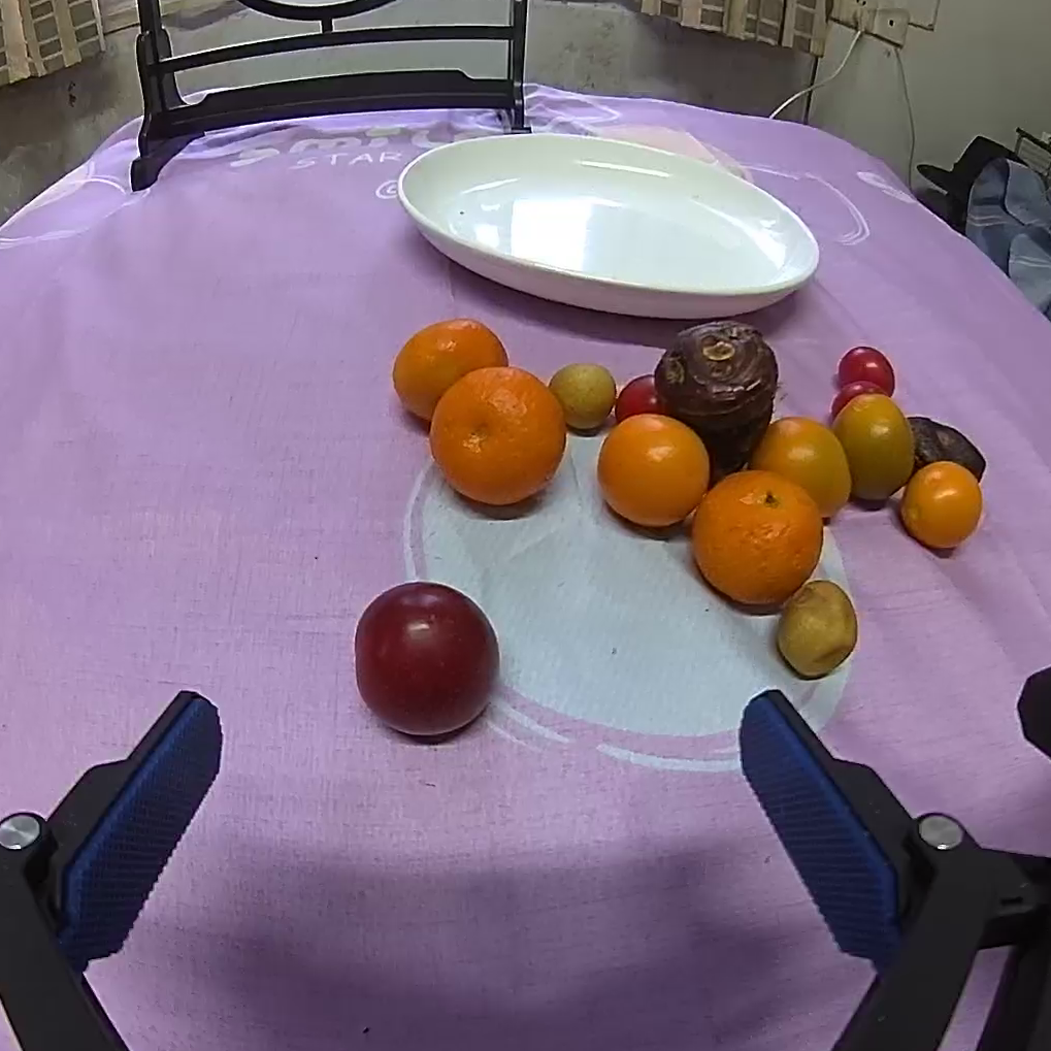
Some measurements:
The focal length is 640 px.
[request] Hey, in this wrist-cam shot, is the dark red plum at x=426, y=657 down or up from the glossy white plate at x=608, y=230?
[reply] down
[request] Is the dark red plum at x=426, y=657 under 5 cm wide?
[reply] yes
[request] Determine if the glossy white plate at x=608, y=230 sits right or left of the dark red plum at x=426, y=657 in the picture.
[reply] right
